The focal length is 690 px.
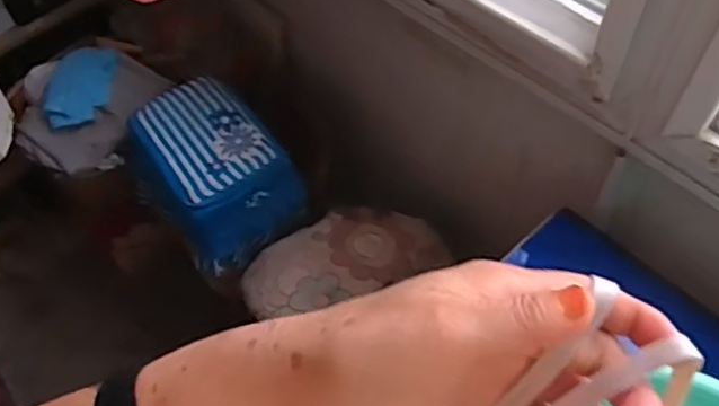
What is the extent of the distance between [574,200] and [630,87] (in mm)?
234

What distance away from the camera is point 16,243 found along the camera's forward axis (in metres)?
1.738

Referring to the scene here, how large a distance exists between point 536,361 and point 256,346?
0.398ft

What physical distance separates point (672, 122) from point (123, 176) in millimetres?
1112

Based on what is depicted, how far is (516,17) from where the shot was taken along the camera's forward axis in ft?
2.967

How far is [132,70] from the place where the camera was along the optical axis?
1412 mm

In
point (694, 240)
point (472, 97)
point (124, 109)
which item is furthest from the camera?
point (124, 109)

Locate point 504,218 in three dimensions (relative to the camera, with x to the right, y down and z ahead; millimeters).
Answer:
(237, 25, 1130)

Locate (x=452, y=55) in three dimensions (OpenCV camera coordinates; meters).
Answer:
(0.161, -0.255, 1.192)

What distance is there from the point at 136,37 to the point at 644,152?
1148mm

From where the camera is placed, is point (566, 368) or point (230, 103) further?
point (230, 103)

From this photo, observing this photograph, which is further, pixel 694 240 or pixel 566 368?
pixel 694 240

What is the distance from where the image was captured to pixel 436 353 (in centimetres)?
25.5

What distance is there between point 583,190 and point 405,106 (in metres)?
0.414

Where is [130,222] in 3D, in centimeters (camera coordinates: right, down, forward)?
(-53.7, 4.6, 160.9)

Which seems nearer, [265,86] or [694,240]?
[694,240]

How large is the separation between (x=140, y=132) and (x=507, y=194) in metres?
0.689

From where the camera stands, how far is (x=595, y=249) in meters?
0.960

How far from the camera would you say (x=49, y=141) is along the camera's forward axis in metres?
1.391

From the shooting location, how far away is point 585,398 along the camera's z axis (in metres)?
0.287

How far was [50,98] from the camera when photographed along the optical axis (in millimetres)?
1387

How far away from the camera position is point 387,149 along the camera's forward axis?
1333mm

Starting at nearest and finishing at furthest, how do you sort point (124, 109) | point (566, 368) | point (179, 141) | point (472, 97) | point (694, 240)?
point (566, 368), point (694, 240), point (472, 97), point (179, 141), point (124, 109)
